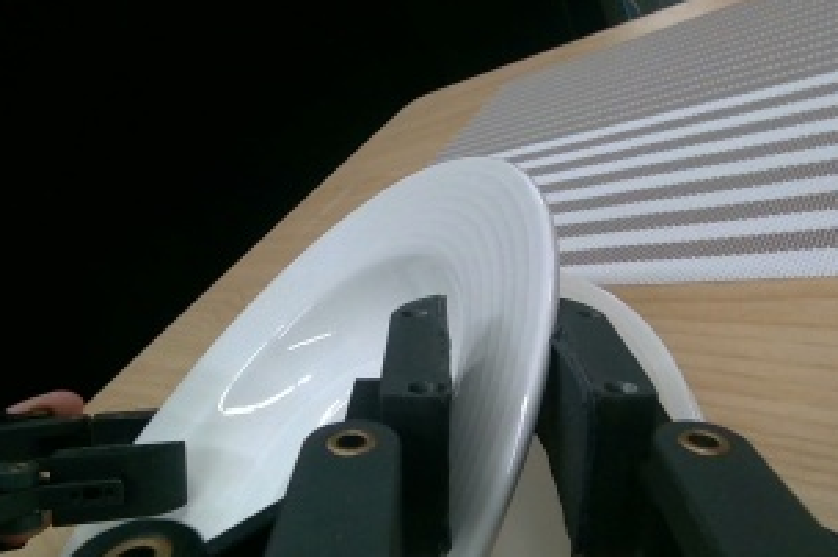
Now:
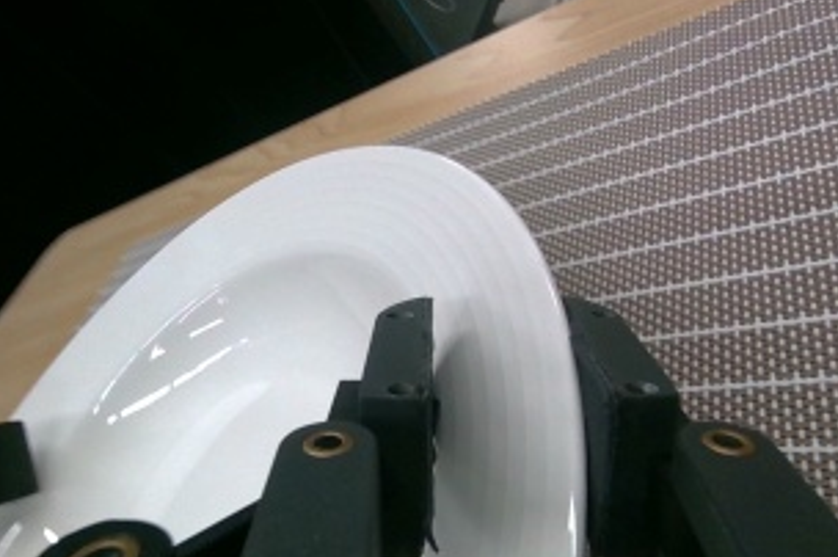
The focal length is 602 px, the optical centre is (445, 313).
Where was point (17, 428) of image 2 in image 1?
moved
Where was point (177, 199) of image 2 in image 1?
[542, 60]
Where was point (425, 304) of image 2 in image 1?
on the gripper
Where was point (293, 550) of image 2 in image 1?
on the gripper
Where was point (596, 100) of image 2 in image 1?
out of view
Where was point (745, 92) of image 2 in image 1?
out of view
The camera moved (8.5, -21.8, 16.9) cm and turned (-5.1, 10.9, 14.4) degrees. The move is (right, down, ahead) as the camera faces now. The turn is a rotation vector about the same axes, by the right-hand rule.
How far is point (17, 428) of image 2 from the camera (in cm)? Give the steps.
In image 1: it moved, so can't triangulate
Depth ≈ 17.4 cm
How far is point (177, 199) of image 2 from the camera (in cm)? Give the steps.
In image 1: (542, 60)
Lens distortion: small
Without the rotation = (542, 60) rotated by (5.1, -10.9, -14.4) degrees = (354, -7)
Parallax in y = -7 - 199 = -206 px
Pixels from centre = -7 - 313 = -320 px
Depth = (focal length · move down - pixels from centre · move ahead) / parallax = (602 · (-21.8) - (-320) · 16.9) / (-206) = (-13123.6 - (-5408)) / (-206) = -7715.6 / (-206) = 37.5 cm
